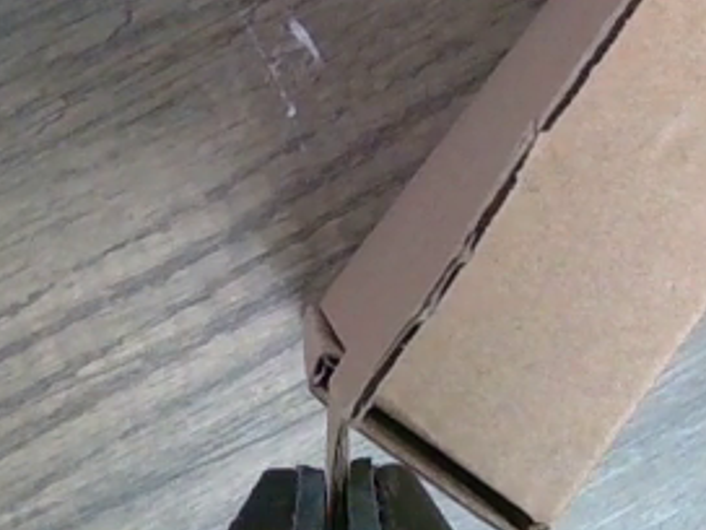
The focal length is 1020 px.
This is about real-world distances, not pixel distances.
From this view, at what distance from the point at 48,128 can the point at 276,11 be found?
61mm

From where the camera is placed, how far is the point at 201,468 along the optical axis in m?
0.245

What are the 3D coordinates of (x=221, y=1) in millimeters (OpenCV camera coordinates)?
(-32, -63, 239)

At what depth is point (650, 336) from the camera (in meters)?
0.115

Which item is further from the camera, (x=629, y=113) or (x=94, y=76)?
(x=94, y=76)

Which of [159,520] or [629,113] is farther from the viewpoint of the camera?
[159,520]

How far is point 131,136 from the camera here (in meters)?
0.239

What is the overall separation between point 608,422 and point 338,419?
0.030m

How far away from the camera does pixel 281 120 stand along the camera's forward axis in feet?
0.796

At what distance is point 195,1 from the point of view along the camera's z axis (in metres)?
0.239

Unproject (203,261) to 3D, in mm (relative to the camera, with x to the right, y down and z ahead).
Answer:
(-36, -1, 242)

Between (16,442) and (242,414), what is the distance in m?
0.053

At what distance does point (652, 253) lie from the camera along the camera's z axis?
115 mm

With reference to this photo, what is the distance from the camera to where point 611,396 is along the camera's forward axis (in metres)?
0.115

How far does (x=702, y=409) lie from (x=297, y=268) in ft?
0.351

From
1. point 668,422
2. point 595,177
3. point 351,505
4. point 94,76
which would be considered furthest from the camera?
point 668,422

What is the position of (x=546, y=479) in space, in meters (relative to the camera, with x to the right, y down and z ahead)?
(0.021, 0.023, 0.114)

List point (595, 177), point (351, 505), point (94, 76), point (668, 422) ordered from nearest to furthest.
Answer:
point (351, 505) → point (595, 177) → point (94, 76) → point (668, 422)

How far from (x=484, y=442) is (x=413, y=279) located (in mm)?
22

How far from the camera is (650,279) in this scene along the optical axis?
0.378ft

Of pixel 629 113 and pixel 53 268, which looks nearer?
pixel 629 113

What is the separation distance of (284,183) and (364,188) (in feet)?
0.064

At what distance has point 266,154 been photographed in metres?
0.243
